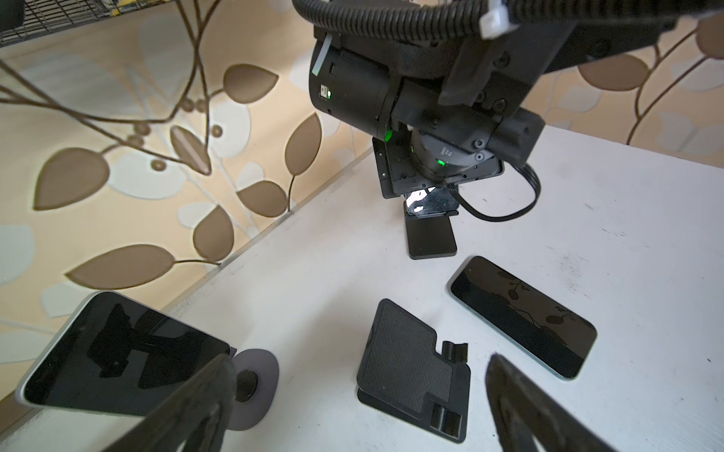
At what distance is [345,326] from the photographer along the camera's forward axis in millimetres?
341

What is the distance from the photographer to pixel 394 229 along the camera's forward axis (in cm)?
42.6

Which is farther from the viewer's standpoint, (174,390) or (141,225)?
(141,225)

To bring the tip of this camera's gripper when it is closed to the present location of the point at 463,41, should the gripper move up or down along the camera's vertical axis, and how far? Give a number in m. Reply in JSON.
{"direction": "up", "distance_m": 0.120}

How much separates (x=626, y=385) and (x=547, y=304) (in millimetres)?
89

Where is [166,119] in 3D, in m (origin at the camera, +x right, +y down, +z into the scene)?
(-0.257, -0.130, 0.332)

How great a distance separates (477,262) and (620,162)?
31.4 cm

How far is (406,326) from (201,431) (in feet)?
0.559

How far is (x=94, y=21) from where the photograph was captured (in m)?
0.252

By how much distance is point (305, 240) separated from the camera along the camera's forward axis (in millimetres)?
449

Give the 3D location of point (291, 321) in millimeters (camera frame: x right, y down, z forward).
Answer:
(-99, 128, 361)

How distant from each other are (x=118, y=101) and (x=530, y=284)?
54.6cm

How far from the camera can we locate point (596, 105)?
1.629 ft

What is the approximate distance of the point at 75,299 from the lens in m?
0.350

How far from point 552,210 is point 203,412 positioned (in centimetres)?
46.8

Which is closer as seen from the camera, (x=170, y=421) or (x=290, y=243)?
(x=170, y=421)

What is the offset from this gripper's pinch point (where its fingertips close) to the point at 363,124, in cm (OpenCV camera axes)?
(0.2, -11.2, 6.9)

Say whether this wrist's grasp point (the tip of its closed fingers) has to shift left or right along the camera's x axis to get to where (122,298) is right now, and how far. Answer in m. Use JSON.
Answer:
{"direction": "left", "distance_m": 0.190}

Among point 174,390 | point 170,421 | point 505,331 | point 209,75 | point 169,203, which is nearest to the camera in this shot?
point 170,421

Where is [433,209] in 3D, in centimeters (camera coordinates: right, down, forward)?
(9.9, -2.0, 34.8)

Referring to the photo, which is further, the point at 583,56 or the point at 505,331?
the point at 505,331

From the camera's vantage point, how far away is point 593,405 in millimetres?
246

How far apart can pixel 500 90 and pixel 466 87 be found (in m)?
0.015

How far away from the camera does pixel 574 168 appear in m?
0.430

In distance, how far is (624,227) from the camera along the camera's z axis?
0.349m

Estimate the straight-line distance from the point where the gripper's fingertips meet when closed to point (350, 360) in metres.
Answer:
0.245

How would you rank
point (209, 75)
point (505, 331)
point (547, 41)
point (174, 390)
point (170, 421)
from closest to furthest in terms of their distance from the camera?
point (170, 421) → point (547, 41) → point (174, 390) → point (505, 331) → point (209, 75)
